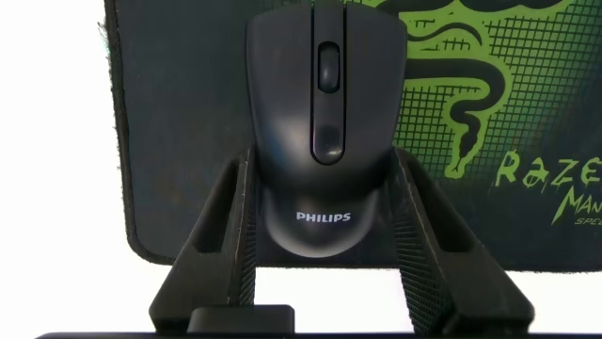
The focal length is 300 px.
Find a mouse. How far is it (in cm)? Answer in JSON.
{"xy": [326, 52], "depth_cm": 9.7}
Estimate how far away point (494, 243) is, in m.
0.166
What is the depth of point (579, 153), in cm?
15.2
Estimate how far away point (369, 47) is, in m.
0.099
